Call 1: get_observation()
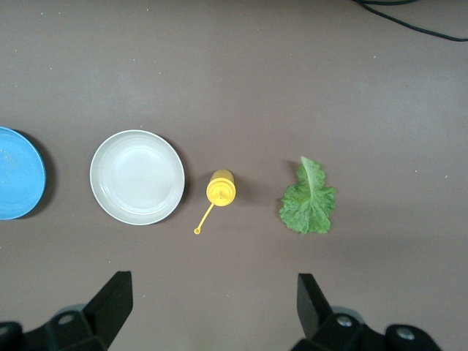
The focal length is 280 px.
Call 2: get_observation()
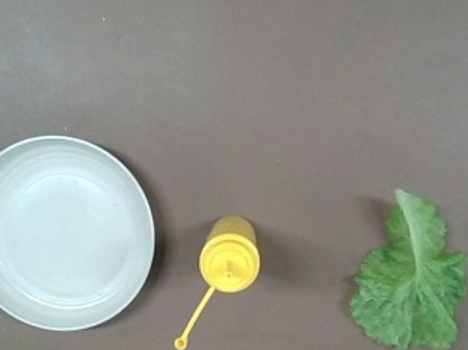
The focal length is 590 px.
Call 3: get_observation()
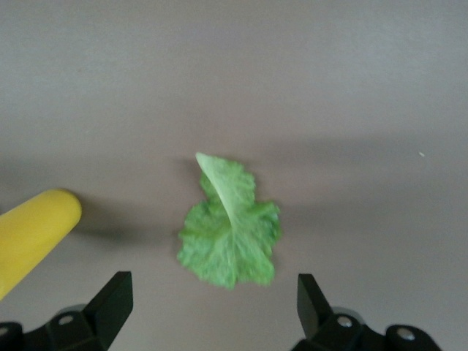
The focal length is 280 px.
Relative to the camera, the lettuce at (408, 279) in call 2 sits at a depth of 22.3 inches.
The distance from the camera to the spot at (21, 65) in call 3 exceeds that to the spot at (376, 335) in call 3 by 6.4 inches.
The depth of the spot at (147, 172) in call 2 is 23.8 inches.
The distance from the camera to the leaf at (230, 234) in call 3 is 11.9 inches.
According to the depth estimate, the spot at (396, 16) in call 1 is 21.6 inches from the camera.
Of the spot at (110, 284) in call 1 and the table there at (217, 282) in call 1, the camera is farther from the table there at (217, 282) in call 1.
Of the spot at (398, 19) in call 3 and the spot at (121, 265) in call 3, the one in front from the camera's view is the spot at (398, 19) in call 3.
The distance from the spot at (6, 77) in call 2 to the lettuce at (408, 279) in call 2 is 17.9 inches.
